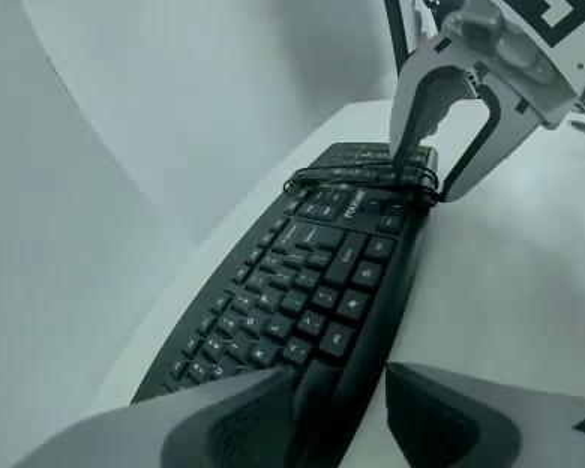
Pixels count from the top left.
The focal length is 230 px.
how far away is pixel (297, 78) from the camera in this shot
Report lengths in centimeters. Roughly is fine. 49 centimeters
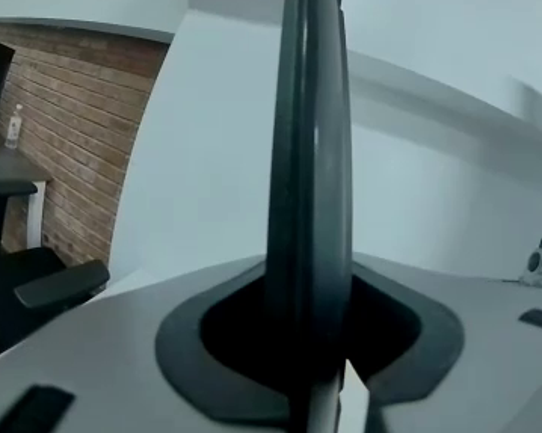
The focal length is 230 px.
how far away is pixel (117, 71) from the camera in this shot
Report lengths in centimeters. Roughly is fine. 70 centimeters
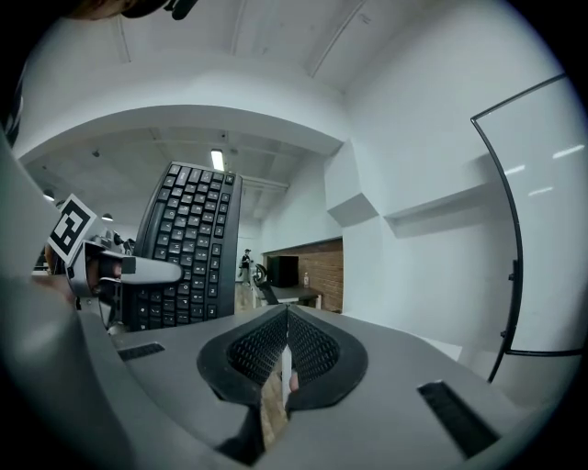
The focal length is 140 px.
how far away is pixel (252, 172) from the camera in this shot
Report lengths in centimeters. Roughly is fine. 298 centimeters
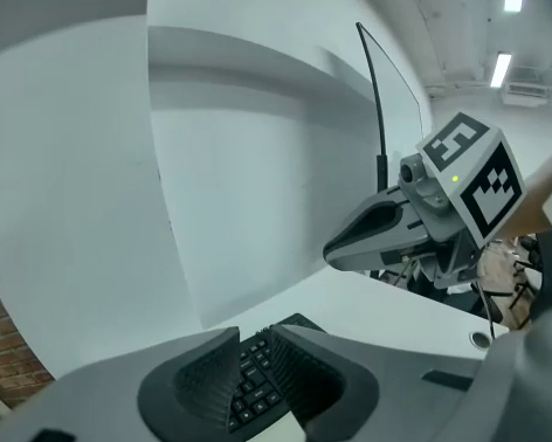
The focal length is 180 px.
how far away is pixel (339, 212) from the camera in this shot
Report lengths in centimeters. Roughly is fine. 99 centimeters
